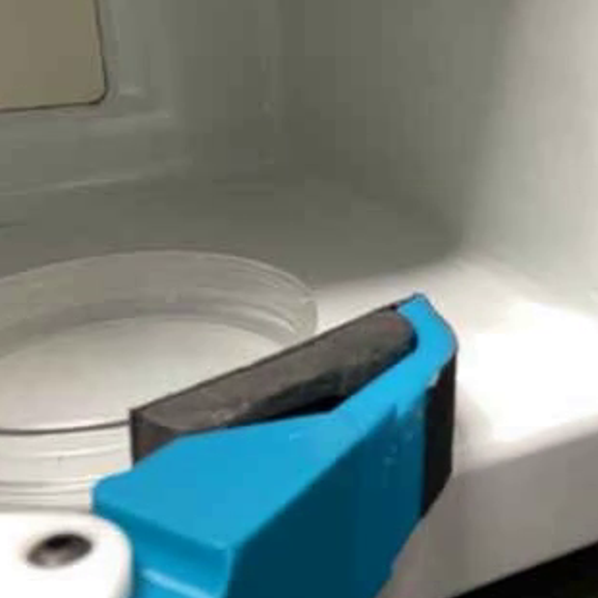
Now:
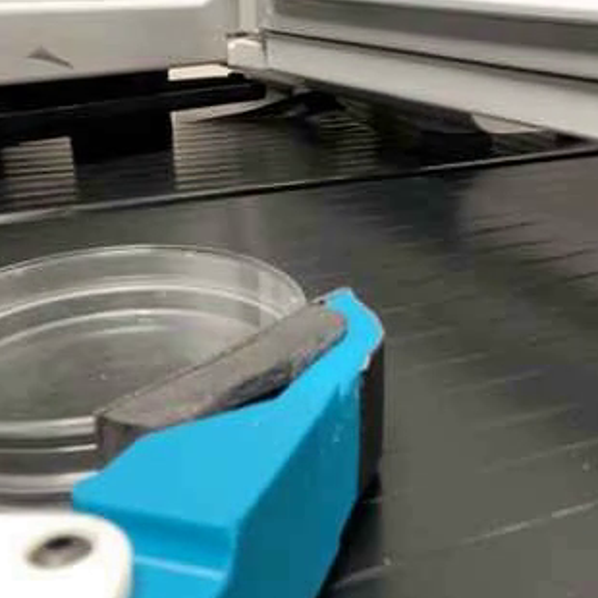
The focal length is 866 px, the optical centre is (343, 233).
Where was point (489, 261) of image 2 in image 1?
out of view
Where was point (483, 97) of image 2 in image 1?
out of view
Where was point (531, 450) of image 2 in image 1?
out of view
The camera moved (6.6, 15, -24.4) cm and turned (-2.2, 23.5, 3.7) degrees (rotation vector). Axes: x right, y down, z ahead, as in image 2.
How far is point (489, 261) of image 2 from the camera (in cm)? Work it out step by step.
Match in image 1: out of view, so can't triangulate
Depth by eye ≈ 29.6 cm
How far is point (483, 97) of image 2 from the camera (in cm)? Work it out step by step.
Match in image 1: out of view, so can't triangulate
Depth by eye ≈ 33.4 cm
